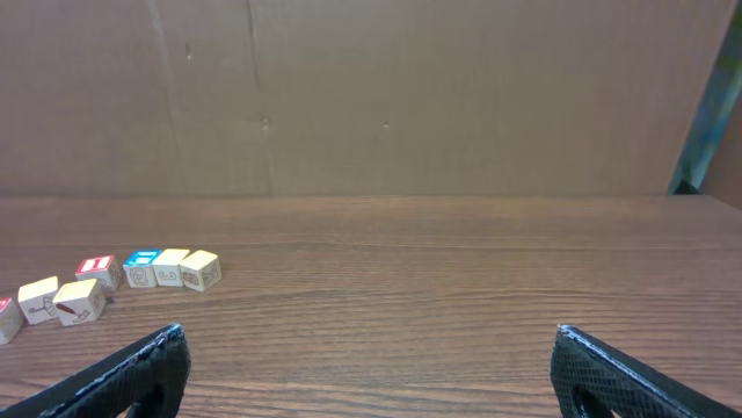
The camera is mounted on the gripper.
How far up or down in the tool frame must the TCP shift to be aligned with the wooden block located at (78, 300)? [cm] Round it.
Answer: Move 16 cm down.
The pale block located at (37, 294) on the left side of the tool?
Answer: Yes
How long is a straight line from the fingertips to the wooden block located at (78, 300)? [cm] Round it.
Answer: I estimate 38 cm.
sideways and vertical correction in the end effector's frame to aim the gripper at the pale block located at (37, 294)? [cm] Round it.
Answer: It's 32 cm left and 15 cm down in the gripper's frame.
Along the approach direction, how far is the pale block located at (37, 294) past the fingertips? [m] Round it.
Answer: Close to 0.22 m.
